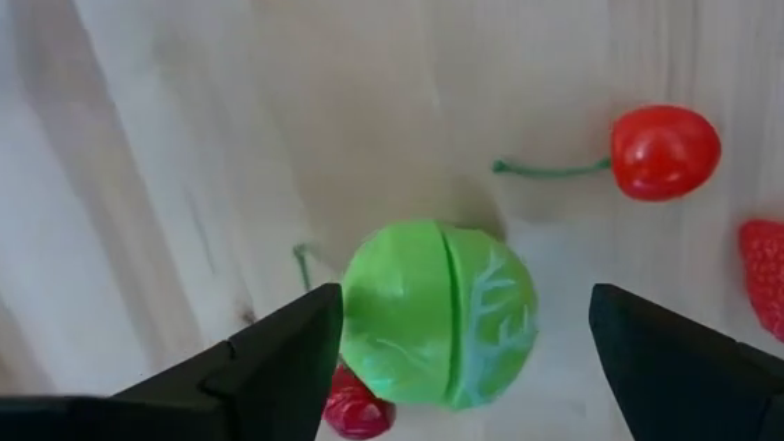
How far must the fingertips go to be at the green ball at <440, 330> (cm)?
1.4 cm
